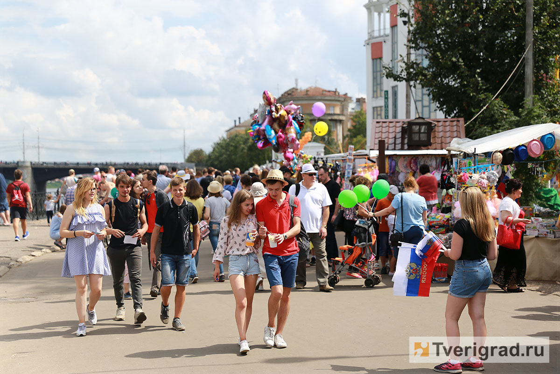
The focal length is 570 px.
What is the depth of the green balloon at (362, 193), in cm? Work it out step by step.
Edge pixels: (361, 184), (361, 202)
Actual size ≈ 31.7 cm
Size in pixels = 202 - 184 = 18 px
Distance = focal length × actual size / size in pixels = 570 × 31.7 / 18 = 1003.8 cm
